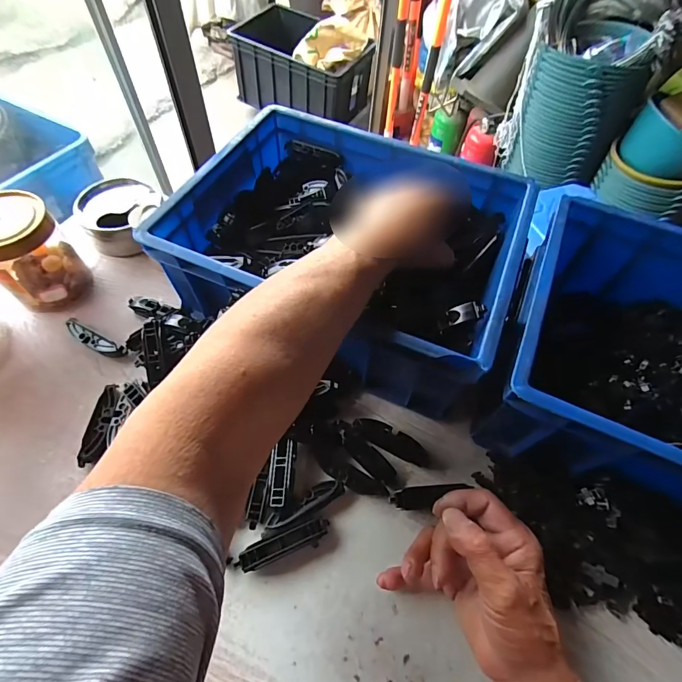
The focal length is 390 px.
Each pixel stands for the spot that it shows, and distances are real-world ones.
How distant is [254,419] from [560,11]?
4.685 feet

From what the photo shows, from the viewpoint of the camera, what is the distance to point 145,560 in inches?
5.93

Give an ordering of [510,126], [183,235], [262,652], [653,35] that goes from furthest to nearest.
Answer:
[510,126], [653,35], [183,235], [262,652]

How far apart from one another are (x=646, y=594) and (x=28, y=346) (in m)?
0.647

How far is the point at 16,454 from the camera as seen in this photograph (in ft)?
1.228

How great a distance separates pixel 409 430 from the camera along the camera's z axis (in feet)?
1.317

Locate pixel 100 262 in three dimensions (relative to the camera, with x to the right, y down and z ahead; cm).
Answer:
(-31.6, -10.4, 51.0)

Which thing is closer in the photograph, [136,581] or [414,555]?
[136,581]

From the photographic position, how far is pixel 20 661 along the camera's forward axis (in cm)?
12.1

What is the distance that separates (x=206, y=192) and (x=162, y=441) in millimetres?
326

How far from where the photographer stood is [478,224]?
46.8 centimetres

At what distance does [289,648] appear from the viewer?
1.003ft

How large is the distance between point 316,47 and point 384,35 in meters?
0.464

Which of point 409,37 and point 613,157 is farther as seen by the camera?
point 409,37

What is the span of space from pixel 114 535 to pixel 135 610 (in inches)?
1.11

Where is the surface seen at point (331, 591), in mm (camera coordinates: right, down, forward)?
(-8, 210, 327)

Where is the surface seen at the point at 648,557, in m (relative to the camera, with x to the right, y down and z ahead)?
(0.250, 0.176, 0.317)

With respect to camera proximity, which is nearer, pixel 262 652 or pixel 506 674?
pixel 506 674

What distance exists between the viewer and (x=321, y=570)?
33.5 centimetres

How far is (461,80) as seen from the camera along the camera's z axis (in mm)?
1387

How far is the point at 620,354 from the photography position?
0.430 meters

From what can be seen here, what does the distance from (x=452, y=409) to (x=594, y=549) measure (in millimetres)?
165

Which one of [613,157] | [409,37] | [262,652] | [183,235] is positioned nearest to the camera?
[262,652]
